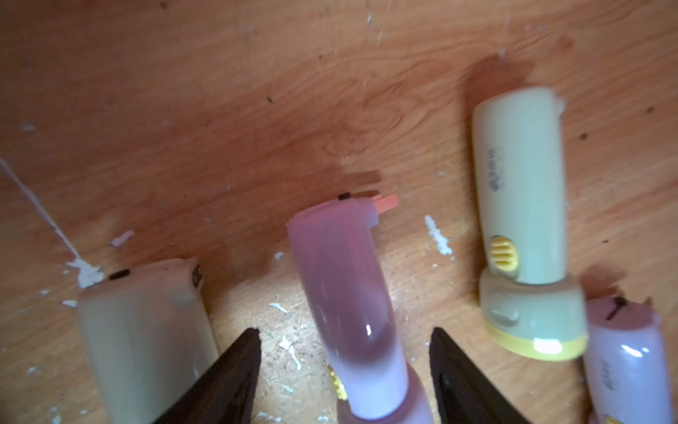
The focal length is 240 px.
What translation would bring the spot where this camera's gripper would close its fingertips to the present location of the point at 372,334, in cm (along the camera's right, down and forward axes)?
(1.2, -0.1, 0.2)

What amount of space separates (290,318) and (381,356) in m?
0.052

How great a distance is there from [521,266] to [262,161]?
137 millimetres

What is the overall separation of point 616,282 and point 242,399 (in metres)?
0.261

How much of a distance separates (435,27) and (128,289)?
17.5 centimetres

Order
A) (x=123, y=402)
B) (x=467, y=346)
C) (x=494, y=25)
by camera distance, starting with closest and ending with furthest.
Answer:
(x=123, y=402)
(x=494, y=25)
(x=467, y=346)

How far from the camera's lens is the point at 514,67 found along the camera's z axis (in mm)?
139

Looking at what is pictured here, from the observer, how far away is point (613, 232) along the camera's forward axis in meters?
0.172

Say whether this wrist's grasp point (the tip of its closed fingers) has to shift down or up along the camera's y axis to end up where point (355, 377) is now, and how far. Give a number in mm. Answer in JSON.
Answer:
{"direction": "down", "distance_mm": 18}

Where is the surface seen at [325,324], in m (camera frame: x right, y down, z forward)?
(-0.007, 0.046, 0.098)

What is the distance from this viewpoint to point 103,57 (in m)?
0.097

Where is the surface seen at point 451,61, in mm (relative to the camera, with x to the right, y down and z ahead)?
(59, -74, 130)

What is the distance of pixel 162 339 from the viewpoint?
8.6 centimetres

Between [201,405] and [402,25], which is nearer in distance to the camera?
[201,405]

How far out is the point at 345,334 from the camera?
0.314 feet

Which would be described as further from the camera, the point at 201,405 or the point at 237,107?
the point at 237,107

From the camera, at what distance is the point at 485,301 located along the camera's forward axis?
0.133 meters

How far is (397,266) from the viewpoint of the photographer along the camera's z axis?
13.7 centimetres

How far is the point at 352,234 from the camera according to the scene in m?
0.095

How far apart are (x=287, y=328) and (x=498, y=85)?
0.175 metres

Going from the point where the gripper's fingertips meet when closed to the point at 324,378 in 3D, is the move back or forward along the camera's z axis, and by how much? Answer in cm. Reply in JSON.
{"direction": "forward", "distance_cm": 4.0}

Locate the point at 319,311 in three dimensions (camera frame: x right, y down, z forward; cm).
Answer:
(-1.0, 4.1, 9.8)

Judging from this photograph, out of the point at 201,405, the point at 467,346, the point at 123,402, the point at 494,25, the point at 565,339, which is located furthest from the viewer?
the point at 467,346

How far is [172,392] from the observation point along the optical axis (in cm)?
8.7

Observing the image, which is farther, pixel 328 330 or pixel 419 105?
pixel 419 105

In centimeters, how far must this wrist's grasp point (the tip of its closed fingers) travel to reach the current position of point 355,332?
0.5
